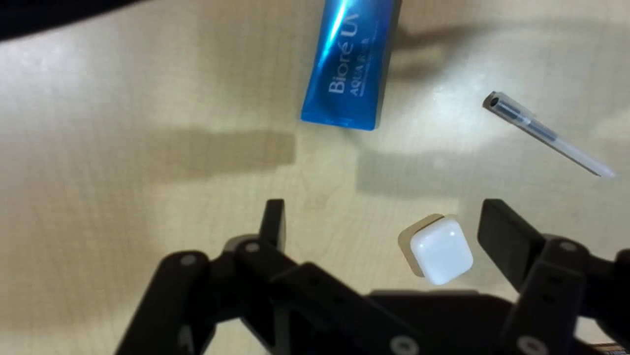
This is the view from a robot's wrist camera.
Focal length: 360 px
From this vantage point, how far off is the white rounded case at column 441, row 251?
About 295 mm.
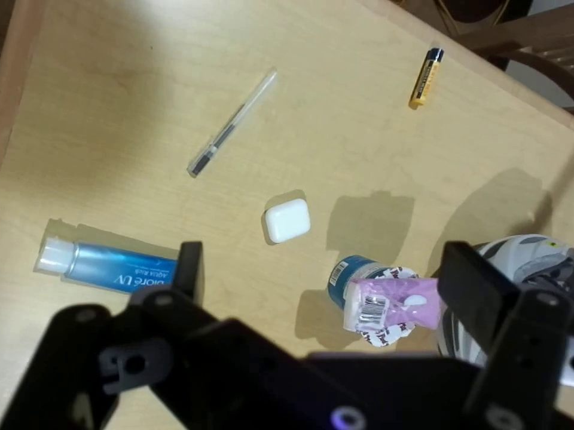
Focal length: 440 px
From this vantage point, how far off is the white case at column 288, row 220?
About 501 mm.
